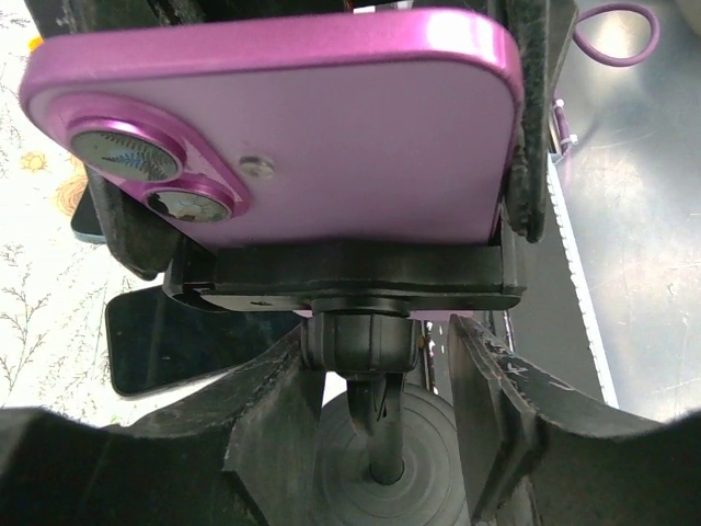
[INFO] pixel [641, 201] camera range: 393 millimetres.
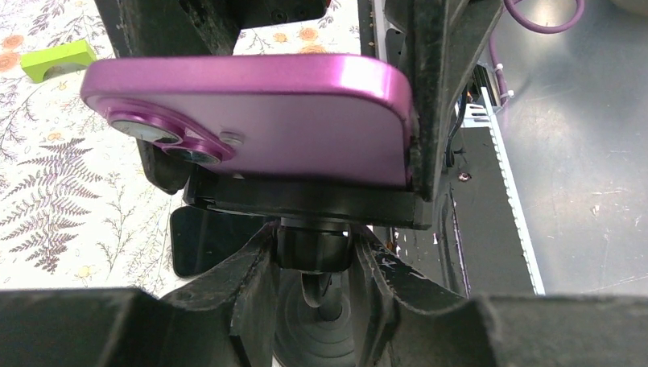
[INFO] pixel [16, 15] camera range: 499 millimetres.
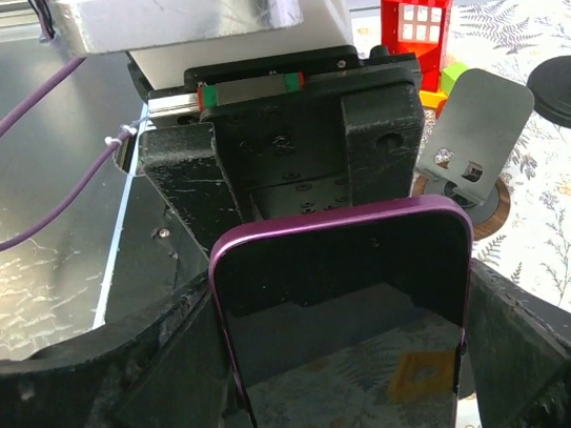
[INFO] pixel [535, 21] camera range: 563 millimetres.
